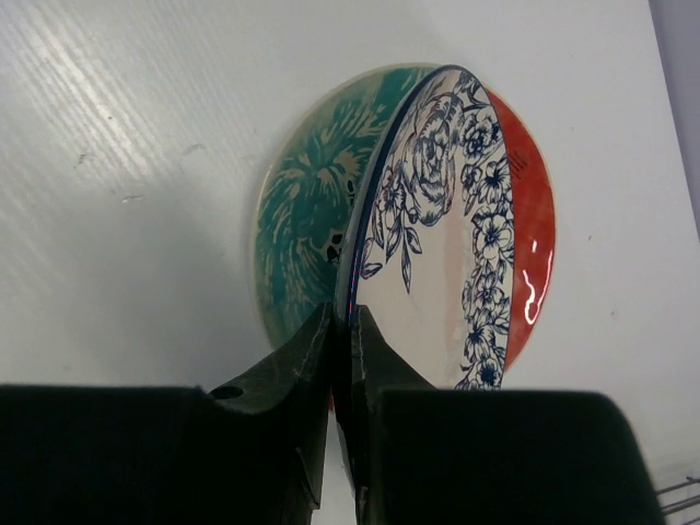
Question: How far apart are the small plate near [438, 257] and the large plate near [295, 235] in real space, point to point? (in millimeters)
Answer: 74 millimeters

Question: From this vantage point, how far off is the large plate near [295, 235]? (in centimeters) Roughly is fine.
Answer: 22 centimeters

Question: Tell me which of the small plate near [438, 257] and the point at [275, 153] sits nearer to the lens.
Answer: the small plate near [438, 257]

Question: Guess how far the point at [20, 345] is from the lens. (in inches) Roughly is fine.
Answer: 8 inches

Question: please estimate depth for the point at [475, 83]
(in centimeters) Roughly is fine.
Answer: 20 centimeters

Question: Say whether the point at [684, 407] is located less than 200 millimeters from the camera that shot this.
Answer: no

